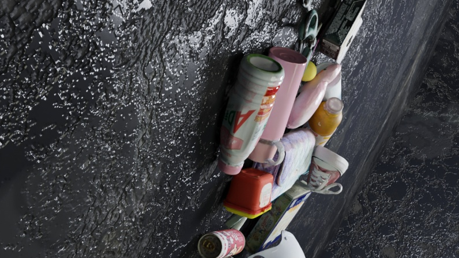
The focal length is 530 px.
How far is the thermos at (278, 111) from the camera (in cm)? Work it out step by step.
Opposite edges: (286, 47), (264, 162)
True size across the view ≈ 19.9 cm
Apparent size = √((286 − 264)² + (162 − 47)²) = 117 px
Depth = focal length × true size ÷ apparent size = 530 × 19.9 ÷ 117 = 90.1 cm
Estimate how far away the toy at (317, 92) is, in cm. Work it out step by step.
Opposite edges: (335, 63), (287, 128)
True size across the view ≈ 16.3 cm
Apparent size = √((335 − 287)² + (128 − 63)²) = 81 px
Depth = focal length × true size ÷ apparent size = 530 × 16.3 ÷ 81 = 106.7 cm
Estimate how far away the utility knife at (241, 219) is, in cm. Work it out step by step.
Opposite edges: (225, 208), (270, 202)
True size across the view ≈ 9.9 cm
Apparent size = √((270 − 225)² + (208 − 202)²) = 45 px
Depth = focal length × true size ÷ apparent size = 530 × 9.9 ÷ 45 = 116.6 cm
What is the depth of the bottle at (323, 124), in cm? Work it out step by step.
Opposite edges: (343, 104), (315, 144)
True size across the view ≈ 11.0 cm
Apparent size = √((343 − 315)² + (144 − 104)²) = 49 px
Depth = focal length × true size ÷ apparent size = 530 × 11.0 ÷ 49 = 119.0 cm
